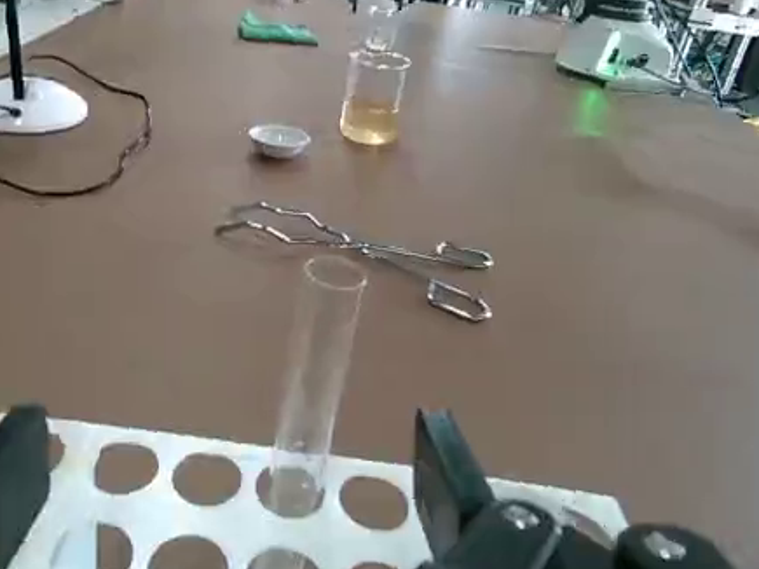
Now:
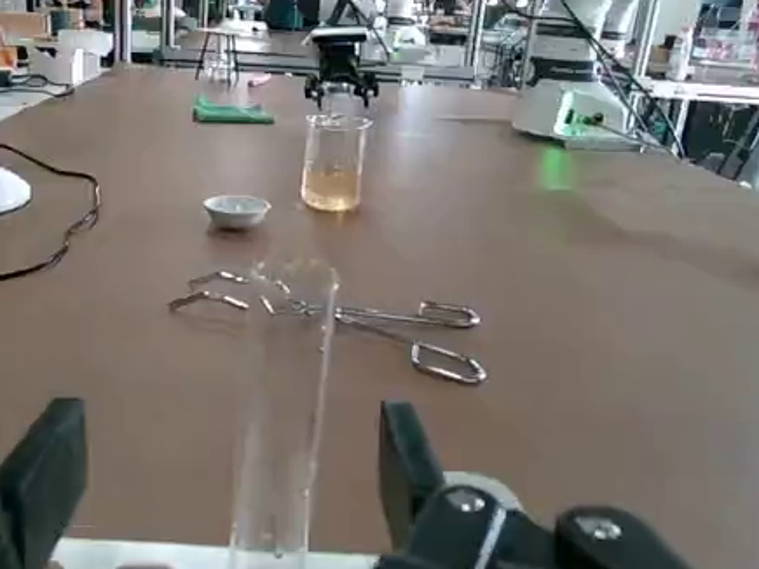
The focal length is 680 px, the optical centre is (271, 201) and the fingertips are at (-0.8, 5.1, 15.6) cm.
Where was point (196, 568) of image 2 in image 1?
[247, 459]
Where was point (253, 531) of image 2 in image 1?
[291, 440]
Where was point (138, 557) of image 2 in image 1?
[205, 448]
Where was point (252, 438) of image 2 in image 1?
[295, 379]
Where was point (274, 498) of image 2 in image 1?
[309, 414]
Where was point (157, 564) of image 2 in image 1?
[219, 454]
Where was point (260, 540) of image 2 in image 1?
[295, 445]
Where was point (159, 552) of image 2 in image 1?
[217, 446]
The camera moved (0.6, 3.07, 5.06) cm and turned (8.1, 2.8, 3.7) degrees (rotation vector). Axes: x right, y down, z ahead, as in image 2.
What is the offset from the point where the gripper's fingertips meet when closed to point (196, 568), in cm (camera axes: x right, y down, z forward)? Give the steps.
Match in image 1: (247, 459)
Lens distortion: small
Without the rotation = (247, 459) rotated by (-8.1, -2.8, -3.7) degrees = (232, 579)
Disparity in x = 232 − 196 = 36 px
Pixels from centre = 232 − 271 = -39 px
Depth = (focal length × move right − pixels from centre × move ahead) / disparity = (680 × 0.6 − (-39) × 5.06) / 36 = (408 − (-197.34)) / 36 = 605.34 / 36 = 16.8 cm
Right of the camera = (x − centre x) × depth / focal length = (196 − 271) × 16.8 / 680 = -1.9 cm
Down from the camera = (y − centre y) × depth / focal length = (568 − 201) × 16.8 / 680 = 9.1 cm
From the fingertips = (right, down, depth) − fingertips = (-1.9, 9.1, 16.8) − (-0.8, 5.1, 15.6) = (-1.1, 4.0, 1.2) cm
If I closed now, would that point be between the fingertips? no
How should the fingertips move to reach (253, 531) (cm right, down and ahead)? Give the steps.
Match in image 1: (291, 440)
Lens distortion: small
Without the rotation = (291, 440) rotated by (-8.1, -2.8, -3.7) degrees = (278, 553)
Disparity in x = 278 − 253 = 25 px
Pixels from centre = 278 − 271 = 7 px
Depth = (focal length × move right − pixels from centre × move ahead) / disparity = (680 × 0.6 − 7 × 5.06) / 25 = (408 − 35.42) / 25 = 372.58 / 25 = 14.9 cm
Right of the camera = (x − centre x) × depth / focal length = (253 − 271) × 14.9 / 680 = -0.4 cm
Down from the camera = (y − centre y) × depth / focal length = (531 − 201) × 14.9 / 680 = 7.2 cm
From the fingertips = (right, down, depth) − fingertips = (-0.4, 7.2, 14.9) − (-0.8, 5.1, 15.6) = (0.4, 2.1, -0.7) cm
If I closed now, would that point be between the fingertips? no
